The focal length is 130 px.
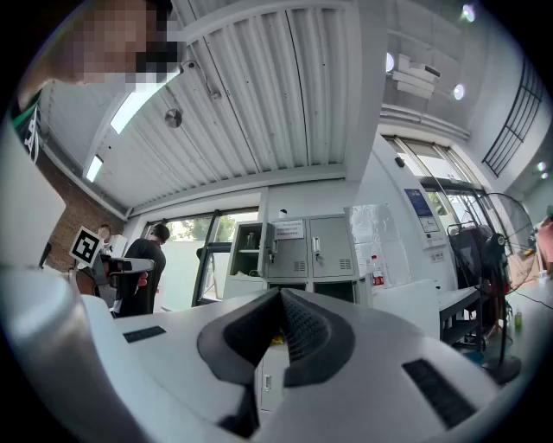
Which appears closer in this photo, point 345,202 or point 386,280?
point 386,280

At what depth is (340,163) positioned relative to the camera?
1674 millimetres

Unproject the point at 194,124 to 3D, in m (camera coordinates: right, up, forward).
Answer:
(-1.030, 1.240, 1.214)

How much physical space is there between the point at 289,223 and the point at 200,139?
5.347ft

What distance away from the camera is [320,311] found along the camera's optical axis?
68mm

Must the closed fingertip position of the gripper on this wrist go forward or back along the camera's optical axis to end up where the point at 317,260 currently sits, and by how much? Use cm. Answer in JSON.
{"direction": "forward", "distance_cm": 70.6}

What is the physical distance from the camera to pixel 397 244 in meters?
0.78

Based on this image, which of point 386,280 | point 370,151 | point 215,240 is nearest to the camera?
point 386,280

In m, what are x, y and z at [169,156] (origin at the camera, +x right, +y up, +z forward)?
(-1.699, 1.072, 1.560)

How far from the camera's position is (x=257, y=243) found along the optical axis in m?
1.15

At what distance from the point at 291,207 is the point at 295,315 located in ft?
5.19

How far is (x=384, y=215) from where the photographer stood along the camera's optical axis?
0.91 metres

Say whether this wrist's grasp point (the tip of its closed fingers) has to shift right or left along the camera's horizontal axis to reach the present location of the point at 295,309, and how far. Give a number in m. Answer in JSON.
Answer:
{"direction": "right", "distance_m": 0.019}

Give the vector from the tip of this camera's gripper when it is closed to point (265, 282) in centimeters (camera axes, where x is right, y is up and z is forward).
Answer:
(-7.6, -32.5, 70.6)

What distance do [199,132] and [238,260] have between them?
1647 millimetres

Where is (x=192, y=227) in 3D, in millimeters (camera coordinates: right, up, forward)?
(-1766, -69, 2404)

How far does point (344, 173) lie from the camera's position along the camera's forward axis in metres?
1.61

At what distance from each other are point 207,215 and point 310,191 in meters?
1.96

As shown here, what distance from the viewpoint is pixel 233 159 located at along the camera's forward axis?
1.72 m

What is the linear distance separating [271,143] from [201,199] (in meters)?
1.56

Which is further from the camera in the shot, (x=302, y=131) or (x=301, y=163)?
(x=301, y=163)

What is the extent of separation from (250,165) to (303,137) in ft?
2.81

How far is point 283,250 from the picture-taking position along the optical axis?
0.90 metres

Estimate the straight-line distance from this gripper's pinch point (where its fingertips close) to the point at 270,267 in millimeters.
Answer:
789

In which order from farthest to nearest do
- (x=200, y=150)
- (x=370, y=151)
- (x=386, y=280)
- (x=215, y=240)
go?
(x=215, y=240)
(x=200, y=150)
(x=370, y=151)
(x=386, y=280)

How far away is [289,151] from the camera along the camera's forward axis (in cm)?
160.3

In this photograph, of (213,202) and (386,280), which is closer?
(386,280)
